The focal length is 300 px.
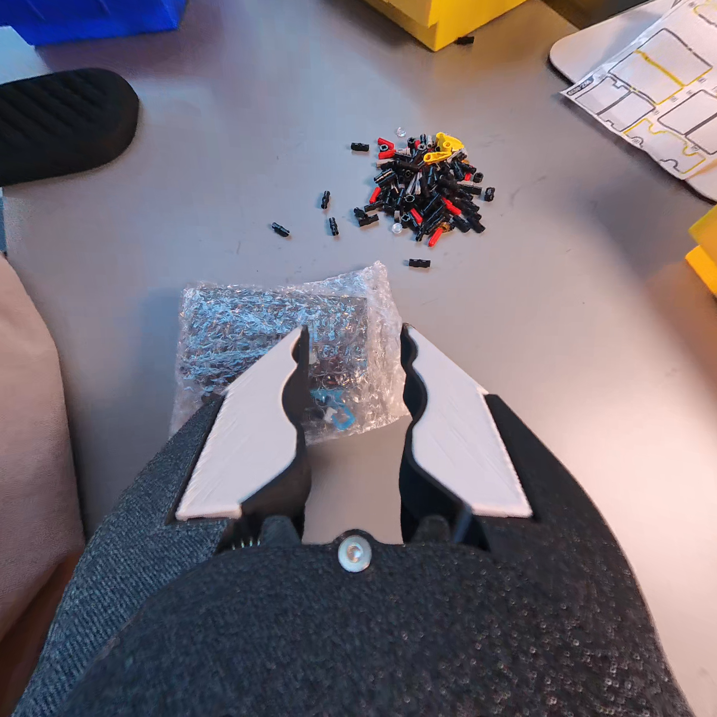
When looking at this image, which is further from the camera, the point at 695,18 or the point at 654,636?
the point at 695,18

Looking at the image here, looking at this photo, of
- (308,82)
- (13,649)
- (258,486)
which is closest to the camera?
(258,486)

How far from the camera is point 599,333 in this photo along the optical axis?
201 mm

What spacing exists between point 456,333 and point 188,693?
0.203m

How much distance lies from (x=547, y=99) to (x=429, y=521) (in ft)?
1.232

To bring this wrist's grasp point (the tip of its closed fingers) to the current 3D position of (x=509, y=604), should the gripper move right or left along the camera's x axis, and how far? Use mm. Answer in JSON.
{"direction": "right", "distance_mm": 23}

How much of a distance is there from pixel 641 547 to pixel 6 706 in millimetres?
344

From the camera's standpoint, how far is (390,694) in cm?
3.8

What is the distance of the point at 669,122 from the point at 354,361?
323mm

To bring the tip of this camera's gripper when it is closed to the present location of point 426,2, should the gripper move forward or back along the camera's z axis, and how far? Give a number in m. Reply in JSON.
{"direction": "forward", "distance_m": 0.108}

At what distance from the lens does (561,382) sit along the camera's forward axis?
0.194 m

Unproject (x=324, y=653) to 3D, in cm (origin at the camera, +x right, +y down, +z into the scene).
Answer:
(-0.5, 4.0, 4.1)

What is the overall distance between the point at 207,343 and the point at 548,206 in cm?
26.8

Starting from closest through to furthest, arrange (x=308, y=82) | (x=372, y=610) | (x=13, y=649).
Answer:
1. (x=372, y=610)
2. (x=13, y=649)
3. (x=308, y=82)

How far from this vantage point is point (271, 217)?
25.6 cm

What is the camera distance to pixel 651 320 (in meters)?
0.201

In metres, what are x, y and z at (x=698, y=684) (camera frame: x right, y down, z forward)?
(0.162, 0.156, 0.144)

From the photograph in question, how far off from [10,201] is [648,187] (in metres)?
0.559

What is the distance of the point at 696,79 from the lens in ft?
0.800

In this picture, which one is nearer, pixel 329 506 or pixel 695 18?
pixel 329 506

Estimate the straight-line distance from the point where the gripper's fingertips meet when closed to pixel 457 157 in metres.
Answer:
0.201

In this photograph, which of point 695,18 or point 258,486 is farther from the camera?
point 695,18

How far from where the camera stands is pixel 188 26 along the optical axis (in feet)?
1.163

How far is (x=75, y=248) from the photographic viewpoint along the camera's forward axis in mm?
262

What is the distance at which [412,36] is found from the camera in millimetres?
315

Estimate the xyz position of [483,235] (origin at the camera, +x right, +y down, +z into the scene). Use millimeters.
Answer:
(97, -95, 233)

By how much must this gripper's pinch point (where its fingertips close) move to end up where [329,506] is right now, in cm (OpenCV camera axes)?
(-1.8, 10.4, 2.9)
